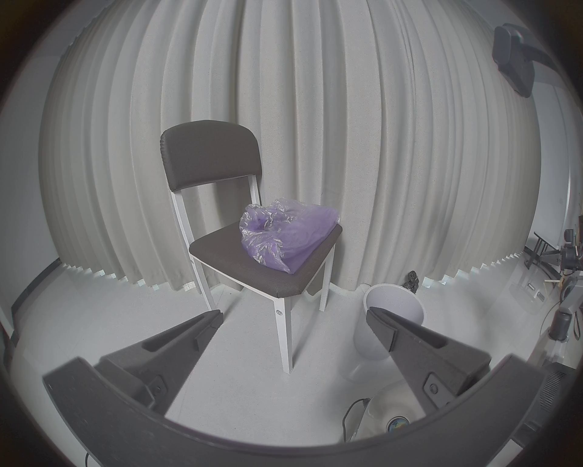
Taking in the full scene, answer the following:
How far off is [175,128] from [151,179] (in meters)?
0.41

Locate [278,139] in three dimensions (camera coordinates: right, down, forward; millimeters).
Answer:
(-49, -381, 571)

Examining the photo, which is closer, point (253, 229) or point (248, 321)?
point (253, 229)

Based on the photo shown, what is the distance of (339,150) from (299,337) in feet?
2.56

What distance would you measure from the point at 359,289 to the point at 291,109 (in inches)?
37.82

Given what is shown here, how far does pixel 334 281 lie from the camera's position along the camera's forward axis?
2.857 ft

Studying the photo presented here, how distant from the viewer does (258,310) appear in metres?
0.73

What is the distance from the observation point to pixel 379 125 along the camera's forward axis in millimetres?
470

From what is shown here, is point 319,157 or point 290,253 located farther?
point 319,157

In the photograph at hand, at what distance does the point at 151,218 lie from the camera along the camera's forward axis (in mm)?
626

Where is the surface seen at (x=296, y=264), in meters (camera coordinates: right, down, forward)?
(0.010, 0.059, 0.307)

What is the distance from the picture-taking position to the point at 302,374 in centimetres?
44.8

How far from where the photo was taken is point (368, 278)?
2.748 ft

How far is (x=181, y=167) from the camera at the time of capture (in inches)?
14.46

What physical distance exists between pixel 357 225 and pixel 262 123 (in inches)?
23.45

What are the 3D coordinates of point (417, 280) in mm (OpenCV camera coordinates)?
(634, 226, 637)

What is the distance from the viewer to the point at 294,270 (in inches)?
11.66

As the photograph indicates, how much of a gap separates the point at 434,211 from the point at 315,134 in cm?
66.7

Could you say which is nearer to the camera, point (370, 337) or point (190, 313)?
point (370, 337)

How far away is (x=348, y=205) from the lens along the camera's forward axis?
67.9 centimetres

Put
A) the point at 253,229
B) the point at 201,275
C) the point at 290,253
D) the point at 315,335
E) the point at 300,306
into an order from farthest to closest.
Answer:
1. the point at 300,306
2. the point at 315,335
3. the point at 201,275
4. the point at 253,229
5. the point at 290,253

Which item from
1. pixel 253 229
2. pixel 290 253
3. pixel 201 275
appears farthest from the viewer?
pixel 201 275

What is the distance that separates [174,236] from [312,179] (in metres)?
0.74
